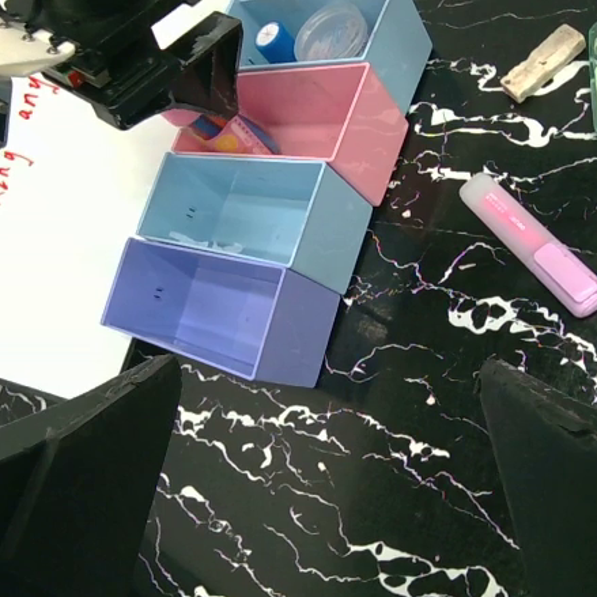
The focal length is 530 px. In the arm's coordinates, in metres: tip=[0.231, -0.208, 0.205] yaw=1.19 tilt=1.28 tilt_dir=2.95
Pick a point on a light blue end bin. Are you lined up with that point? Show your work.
Light blue end bin: pixel (407, 46)
Where the gripper would land if lowered vertically: (510, 442)
Offset right in the image ≈ -0.036 m
Offset up in the image ≈ 0.282 m
Image right, in the arm's axes = (cos(yaw), sin(yaw)) = (cos(1.19), sin(1.19)) = (0.372, 0.928)
Image up, in the arm's axes = (-sin(yaw), cos(yaw)) = (-0.928, 0.372)
Move = offset right × image right + offset up × image up = -0.036 × (0.372, 0.928) + 0.282 × (-0.928, 0.372) = (-0.275, 0.071) m
Target = tip + move = (0.231, -0.208) + (-0.275, 0.071) = (-0.044, -0.137) m
Length of the move = √((-0.275)² + 0.071²) = 0.284 m
Lined up (within 0.02 m)? 0.284 ≥ 0.02, so no
